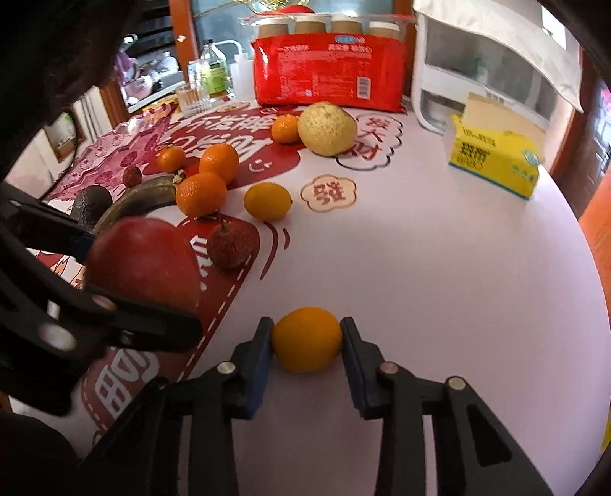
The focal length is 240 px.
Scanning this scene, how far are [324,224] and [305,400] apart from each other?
126 mm

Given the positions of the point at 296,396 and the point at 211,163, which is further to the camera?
the point at 211,163

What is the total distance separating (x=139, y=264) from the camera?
7.3cm

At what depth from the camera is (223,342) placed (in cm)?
12.8

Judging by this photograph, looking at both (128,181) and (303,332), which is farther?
(128,181)

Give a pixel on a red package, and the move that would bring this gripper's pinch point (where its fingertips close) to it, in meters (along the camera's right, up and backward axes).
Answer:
(328, 71), offset (0.039, 0.374, -0.177)

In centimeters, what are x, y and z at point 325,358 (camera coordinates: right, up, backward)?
(0.9, -4.3, -9.9)

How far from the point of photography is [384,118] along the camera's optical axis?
1.089 ft

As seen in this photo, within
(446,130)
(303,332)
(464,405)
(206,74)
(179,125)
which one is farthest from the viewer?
(206,74)

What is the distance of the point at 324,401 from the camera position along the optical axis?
4.20 inches

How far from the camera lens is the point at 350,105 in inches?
13.94

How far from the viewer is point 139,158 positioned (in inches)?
9.38

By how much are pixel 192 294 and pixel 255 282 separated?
0.063 m

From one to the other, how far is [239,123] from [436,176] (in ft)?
1.060

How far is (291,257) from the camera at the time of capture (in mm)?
163

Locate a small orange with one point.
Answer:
(307,340)

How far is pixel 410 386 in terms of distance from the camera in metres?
0.064

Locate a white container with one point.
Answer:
(481, 73)

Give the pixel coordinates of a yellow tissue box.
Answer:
[495,157]

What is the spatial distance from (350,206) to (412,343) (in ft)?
0.398

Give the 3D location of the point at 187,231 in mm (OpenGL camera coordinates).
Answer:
(-105, 28, -186)

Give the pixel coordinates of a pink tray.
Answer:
[111,157]
